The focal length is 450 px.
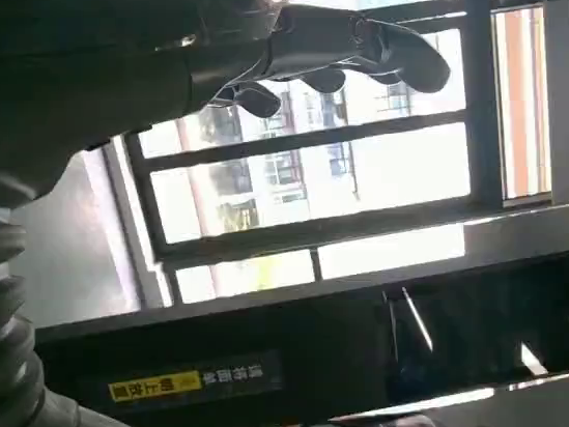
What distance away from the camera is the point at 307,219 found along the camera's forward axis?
2.849 meters

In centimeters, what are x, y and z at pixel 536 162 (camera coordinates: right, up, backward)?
(151.6, 30.8, -251.7)

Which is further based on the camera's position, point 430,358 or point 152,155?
point 152,155

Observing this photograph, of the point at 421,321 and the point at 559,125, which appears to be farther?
the point at 559,125

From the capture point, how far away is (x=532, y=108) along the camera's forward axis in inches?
96.46

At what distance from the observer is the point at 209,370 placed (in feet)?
1.621

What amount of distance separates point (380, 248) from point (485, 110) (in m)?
1.033

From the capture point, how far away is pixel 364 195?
2755 millimetres

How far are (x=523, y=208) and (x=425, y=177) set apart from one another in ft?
1.986

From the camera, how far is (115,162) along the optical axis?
8.783 feet

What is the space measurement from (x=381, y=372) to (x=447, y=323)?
0.089m

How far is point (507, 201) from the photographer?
2.567 m

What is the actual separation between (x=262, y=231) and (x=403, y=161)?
0.998 meters

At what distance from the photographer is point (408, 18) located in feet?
7.980

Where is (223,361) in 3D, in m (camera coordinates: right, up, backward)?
(-0.064, -0.158, -0.490)

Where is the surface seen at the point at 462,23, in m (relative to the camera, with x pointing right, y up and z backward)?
(1.009, 1.079, -2.387)

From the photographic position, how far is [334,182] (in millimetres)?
2765

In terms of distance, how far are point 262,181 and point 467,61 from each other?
4.667 feet

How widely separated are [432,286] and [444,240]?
2.347m

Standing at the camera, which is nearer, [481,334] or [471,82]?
[481,334]

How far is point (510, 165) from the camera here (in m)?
2.544
